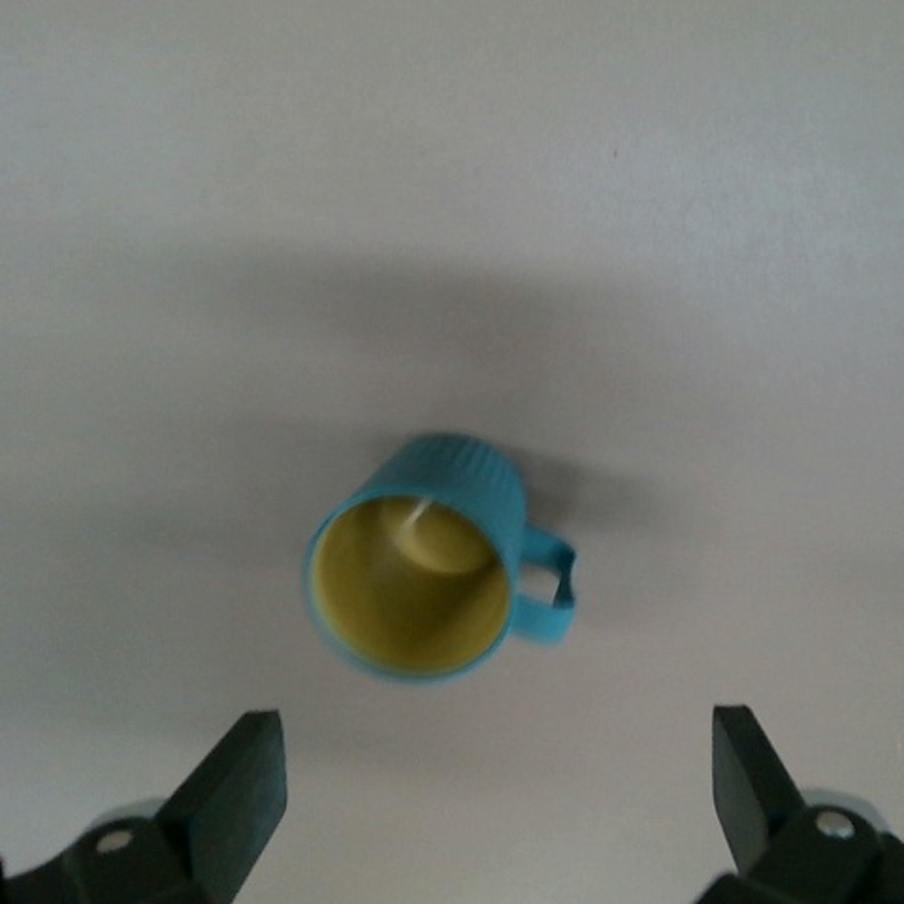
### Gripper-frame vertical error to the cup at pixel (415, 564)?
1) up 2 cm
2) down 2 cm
2)

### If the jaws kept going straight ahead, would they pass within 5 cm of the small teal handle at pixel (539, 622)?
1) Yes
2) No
1)

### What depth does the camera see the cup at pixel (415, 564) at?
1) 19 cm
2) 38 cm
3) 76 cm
2)

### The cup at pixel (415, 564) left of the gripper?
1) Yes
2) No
1)

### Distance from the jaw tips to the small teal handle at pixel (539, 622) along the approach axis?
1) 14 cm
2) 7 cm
1)

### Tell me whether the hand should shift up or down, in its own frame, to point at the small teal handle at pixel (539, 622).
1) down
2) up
1)

